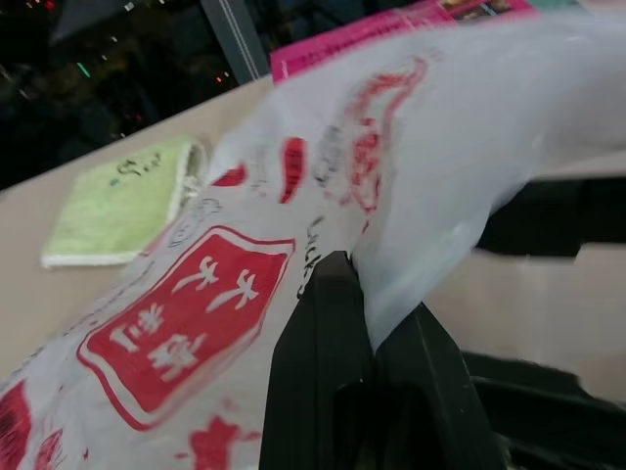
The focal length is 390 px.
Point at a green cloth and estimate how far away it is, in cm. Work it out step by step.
Location: (116, 201)
Edges: (52, 266), (191, 139)
Apparent size = sqrt((191 - 52)^2 + (266 - 139)^2) = 188 px
Real size ≈ 18.6 cm
Distance from the camera = focal length * real size / apparent size = 390 * 18.6 / 188 = 38.6 cm
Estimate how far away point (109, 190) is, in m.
0.389
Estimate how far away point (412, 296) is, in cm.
6.7
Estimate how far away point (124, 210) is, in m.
0.357
